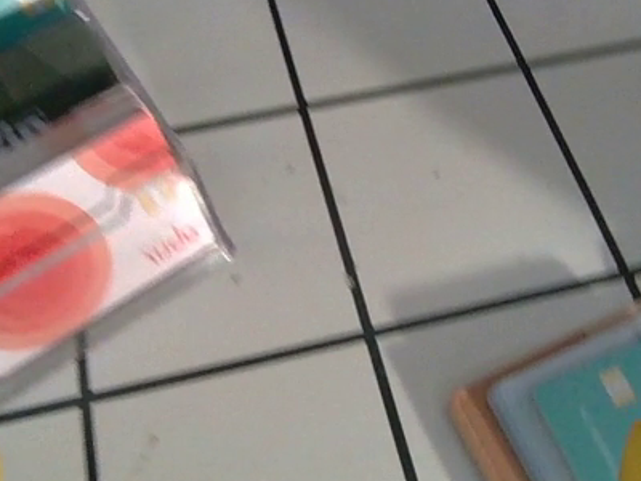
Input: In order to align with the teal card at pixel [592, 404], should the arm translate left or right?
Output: right
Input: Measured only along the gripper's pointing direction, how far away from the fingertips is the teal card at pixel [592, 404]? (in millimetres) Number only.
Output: 87
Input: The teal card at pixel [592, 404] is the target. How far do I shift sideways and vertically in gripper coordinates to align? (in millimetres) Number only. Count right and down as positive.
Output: 93, 71
